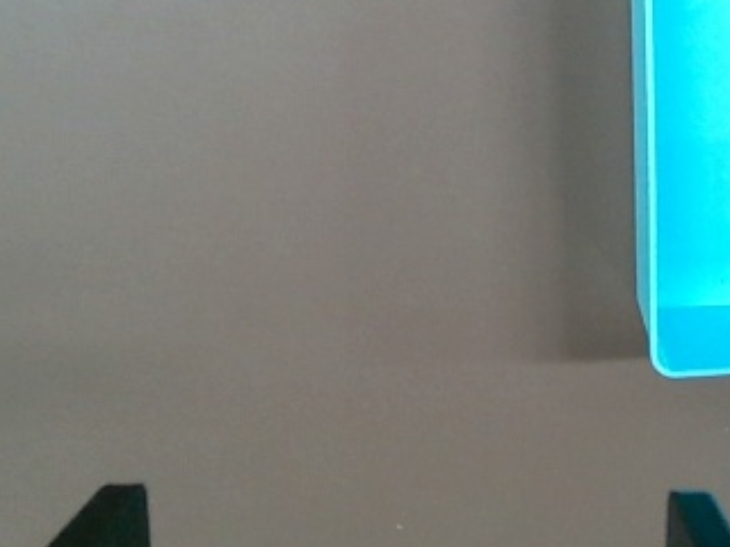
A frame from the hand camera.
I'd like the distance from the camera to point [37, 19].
60.5 cm.
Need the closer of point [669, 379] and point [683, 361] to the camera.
Point [683, 361].
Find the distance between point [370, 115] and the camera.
59.4 cm.
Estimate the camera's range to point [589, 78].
56.9 cm.
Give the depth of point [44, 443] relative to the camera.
68.7 cm.
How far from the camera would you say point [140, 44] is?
60.1 cm.
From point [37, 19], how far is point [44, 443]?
30.4 cm.
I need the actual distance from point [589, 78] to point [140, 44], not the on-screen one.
30.2 cm.
